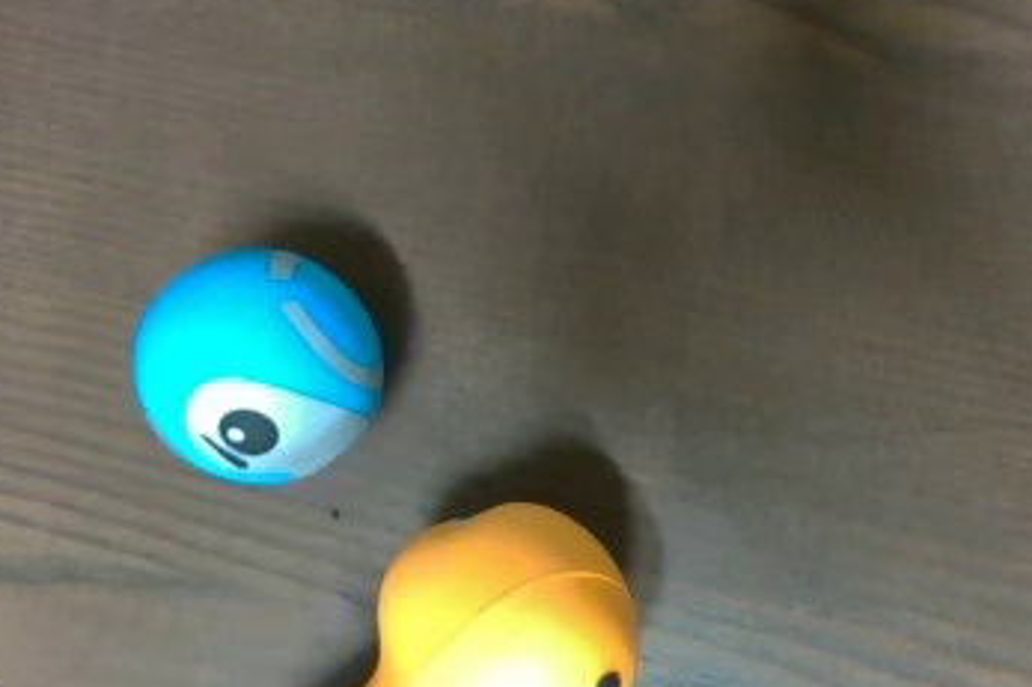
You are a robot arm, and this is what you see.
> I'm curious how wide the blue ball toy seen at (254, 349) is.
Roughly 56 millimetres.
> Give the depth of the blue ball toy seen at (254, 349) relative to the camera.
The blue ball toy seen at (254, 349) sits about 219 millimetres away.
